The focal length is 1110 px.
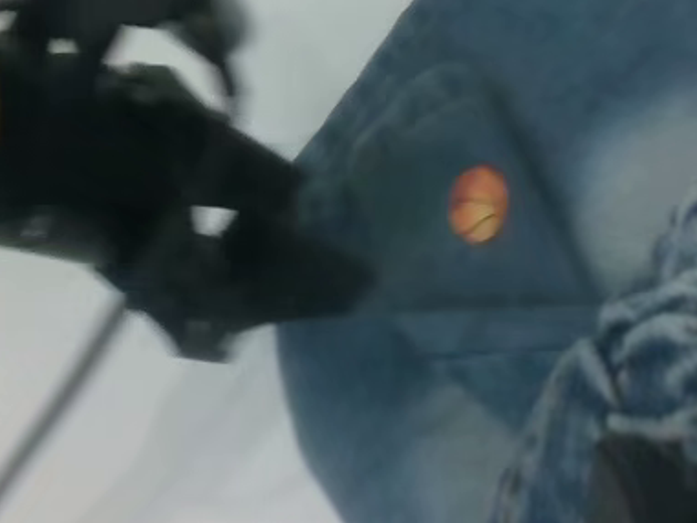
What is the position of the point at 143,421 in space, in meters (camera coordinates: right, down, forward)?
(-0.091, 0.072, 0.497)

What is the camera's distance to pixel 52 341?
1.877ft

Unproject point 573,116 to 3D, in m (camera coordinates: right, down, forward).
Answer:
(0.076, -0.050, 0.381)

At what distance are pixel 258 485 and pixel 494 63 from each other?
18.6 cm

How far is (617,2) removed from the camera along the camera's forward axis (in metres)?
0.39

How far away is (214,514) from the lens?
0.45 meters

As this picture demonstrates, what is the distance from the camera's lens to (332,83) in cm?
48.3

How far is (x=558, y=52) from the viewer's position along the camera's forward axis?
396 mm

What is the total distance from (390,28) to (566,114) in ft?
0.37

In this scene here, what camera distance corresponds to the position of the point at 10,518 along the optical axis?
0.54 metres

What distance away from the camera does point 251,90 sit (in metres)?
0.53

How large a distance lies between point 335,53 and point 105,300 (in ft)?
0.56

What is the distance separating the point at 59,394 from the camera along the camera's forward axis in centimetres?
54.9

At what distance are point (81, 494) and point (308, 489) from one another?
0.14m

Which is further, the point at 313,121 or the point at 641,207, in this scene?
the point at 313,121

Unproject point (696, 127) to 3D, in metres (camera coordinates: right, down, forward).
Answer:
(0.107, -0.042, 0.349)

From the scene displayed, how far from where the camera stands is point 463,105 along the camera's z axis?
41.2 centimetres

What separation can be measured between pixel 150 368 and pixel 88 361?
51mm

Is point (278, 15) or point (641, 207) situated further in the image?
point (278, 15)
